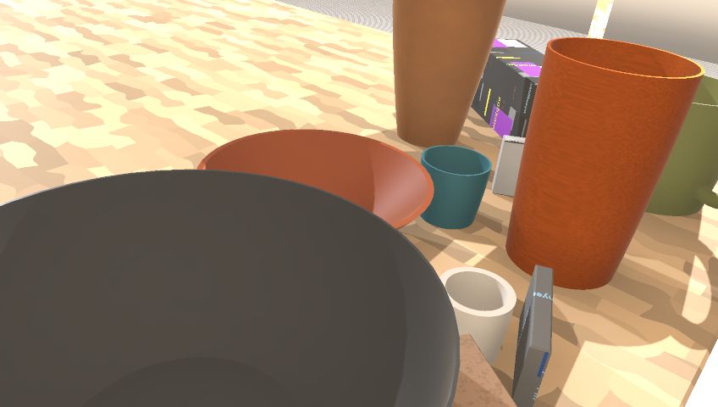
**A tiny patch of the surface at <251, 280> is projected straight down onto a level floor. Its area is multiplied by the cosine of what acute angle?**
52 deg

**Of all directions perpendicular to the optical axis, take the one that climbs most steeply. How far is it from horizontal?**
60 deg

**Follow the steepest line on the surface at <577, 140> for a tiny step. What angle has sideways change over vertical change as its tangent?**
2 deg

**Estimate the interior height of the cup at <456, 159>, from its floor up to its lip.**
0.04 metres

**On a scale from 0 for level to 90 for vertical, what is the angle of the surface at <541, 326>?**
0 deg

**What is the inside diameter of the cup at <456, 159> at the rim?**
0.04 metres

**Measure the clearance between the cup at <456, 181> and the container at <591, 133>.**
0.02 metres

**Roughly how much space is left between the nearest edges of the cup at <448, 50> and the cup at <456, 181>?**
0.08 metres

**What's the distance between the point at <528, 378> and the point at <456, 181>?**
0.14 metres

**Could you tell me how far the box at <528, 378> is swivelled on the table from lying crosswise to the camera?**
72 deg

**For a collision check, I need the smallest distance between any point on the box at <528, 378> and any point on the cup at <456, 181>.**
0.08 metres

